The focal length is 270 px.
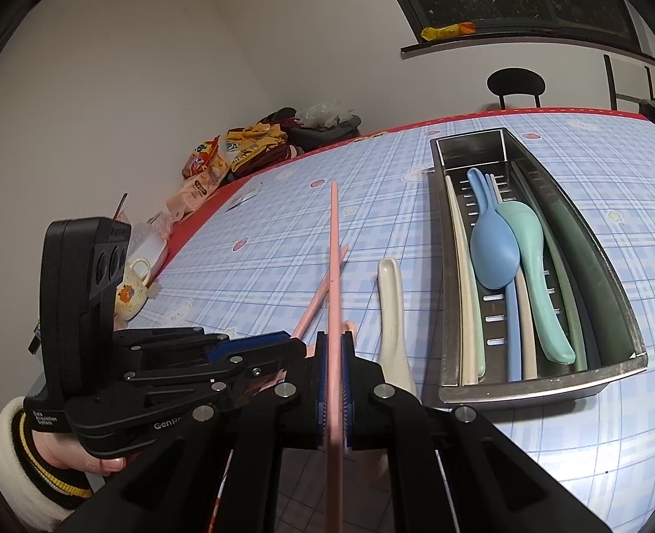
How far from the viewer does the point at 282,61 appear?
3.460 feet

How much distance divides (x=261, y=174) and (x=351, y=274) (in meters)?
0.565

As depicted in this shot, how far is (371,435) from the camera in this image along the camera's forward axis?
2.52 inches

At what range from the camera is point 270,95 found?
121.5 cm

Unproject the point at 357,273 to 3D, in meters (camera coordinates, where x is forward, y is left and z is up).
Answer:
(0.219, -0.025, -0.006)

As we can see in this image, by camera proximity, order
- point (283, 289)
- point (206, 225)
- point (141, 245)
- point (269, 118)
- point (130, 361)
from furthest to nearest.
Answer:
point (269, 118) > point (206, 225) > point (141, 245) > point (283, 289) > point (130, 361)

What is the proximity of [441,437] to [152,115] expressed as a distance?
3.684 feet

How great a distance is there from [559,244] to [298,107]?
1403mm

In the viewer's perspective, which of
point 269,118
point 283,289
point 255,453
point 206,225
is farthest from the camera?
point 269,118

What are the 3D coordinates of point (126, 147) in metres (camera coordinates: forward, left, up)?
(0.642, 0.685, 0.407)

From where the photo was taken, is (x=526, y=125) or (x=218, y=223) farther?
(x=218, y=223)

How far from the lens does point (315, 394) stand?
8.0 centimetres

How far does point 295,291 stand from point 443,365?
0.536ft

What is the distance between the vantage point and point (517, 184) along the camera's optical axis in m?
0.206

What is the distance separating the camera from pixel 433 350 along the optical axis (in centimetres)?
14.0

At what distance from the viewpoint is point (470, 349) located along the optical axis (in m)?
0.114

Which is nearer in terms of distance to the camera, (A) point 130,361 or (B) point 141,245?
(A) point 130,361

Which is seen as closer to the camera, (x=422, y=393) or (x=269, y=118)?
(x=422, y=393)

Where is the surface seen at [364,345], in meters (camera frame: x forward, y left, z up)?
(0.165, -0.024, -0.051)

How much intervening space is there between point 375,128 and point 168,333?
51.03 inches

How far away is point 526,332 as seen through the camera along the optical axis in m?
0.110

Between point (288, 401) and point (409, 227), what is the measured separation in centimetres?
19.8

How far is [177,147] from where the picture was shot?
2.698 ft
